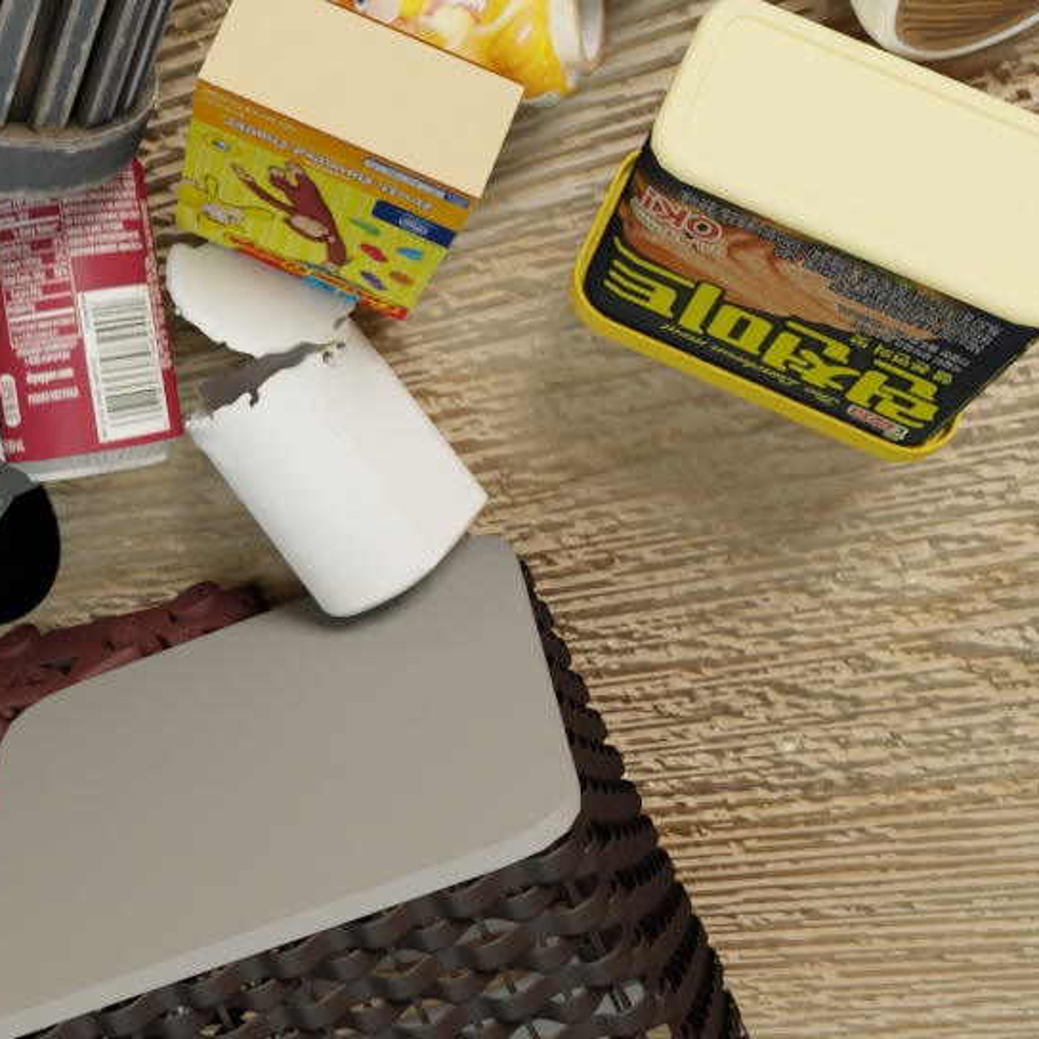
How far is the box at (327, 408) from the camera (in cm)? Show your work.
Opposite edges: (180, 243), (421, 581)
Actual span ~ 15.3 cm
Span in the image = sqrt((421 - 180)**2 + (581 - 243)**2) = 415 px
Focal length ~ 1750 px
Distance = focal length * actual span / span in the image = 1750 * 15.3 / 415 = 64.5 cm
